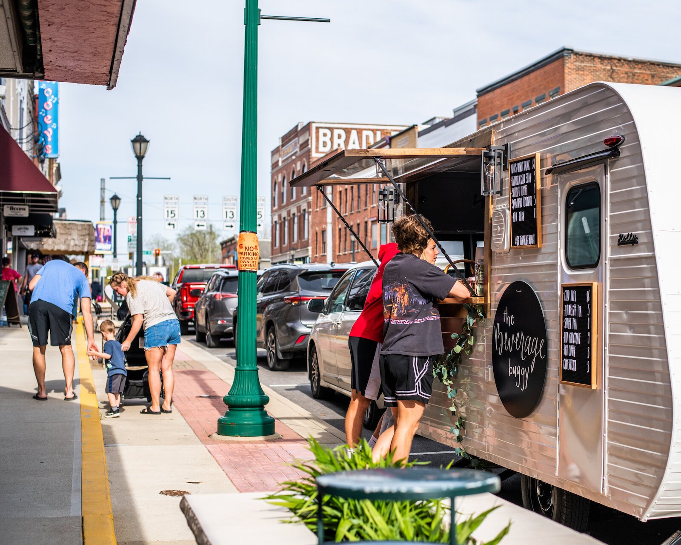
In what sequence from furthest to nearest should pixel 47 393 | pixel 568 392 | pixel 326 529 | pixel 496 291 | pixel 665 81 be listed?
pixel 665 81
pixel 47 393
pixel 496 291
pixel 568 392
pixel 326 529

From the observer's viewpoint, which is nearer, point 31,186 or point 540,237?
point 540,237

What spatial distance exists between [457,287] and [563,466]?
1.37 m

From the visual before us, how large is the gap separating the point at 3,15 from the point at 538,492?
4.57 meters

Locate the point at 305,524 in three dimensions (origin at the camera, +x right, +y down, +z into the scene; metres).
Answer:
(-0.18, 1.30, 4.39)

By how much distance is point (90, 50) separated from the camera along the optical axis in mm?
6328

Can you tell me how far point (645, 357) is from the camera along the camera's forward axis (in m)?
4.27

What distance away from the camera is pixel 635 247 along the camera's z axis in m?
4.39

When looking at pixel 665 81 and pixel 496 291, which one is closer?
pixel 496 291

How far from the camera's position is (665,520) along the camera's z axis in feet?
20.0

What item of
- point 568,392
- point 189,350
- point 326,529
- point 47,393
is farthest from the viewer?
point 189,350

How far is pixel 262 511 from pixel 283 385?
27.2 feet

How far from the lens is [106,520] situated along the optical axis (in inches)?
206

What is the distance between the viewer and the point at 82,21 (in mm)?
5762

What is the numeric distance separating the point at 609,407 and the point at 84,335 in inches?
721

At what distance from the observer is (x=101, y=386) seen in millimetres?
12109

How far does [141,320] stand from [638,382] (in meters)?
6.40

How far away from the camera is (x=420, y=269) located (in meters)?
5.77

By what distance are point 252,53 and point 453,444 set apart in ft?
14.4

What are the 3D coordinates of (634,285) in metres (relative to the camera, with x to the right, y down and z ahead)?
(1.51, 0.07, 4.38)

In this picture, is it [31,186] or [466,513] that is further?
[31,186]

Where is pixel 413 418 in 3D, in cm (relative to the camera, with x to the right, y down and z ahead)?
(49, 98, 575)

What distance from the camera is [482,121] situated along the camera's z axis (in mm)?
38938
